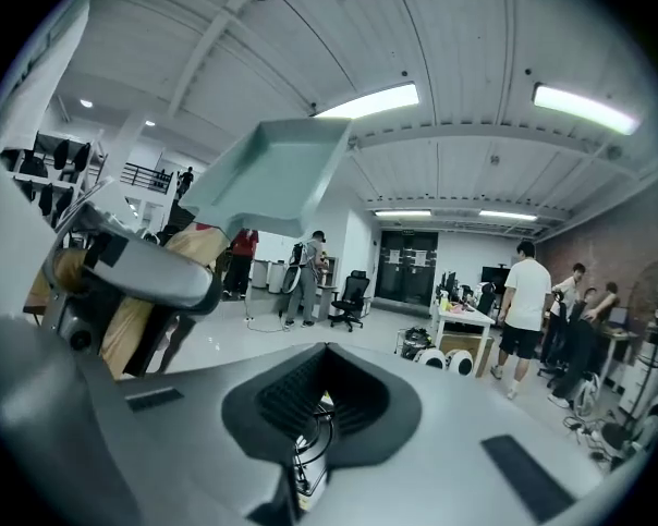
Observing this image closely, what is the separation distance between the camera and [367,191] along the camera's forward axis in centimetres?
329.3

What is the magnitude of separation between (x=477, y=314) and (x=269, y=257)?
4.562 metres

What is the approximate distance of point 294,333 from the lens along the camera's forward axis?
233.7 centimetres

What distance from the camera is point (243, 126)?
1.756 metres

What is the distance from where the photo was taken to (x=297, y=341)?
2098 millimetres

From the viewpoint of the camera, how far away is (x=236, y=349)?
162.1 centimetres

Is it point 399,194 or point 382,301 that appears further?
point 382,301

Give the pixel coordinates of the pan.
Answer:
(270, 169)

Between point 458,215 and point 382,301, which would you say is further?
point 382,301

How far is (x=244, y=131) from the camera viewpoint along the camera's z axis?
6.073 feet

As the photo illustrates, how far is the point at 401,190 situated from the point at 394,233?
202.1 cm

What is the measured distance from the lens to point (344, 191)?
3375 mm

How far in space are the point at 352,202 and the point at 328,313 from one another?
237.9 cm

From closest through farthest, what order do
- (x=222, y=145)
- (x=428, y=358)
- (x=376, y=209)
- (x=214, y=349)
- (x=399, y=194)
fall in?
(x=428, y=358)
(x=214, y=349)
(x=222, y=145)
(x=399, y=194)
(x=376, y=209)

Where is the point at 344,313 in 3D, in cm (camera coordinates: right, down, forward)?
(30.5, 97.1, 309.5)

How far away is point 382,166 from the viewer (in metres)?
2.352

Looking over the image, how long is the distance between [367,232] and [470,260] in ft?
9.421

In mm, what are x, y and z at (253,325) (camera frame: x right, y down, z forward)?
(-1196, 979, 2377)
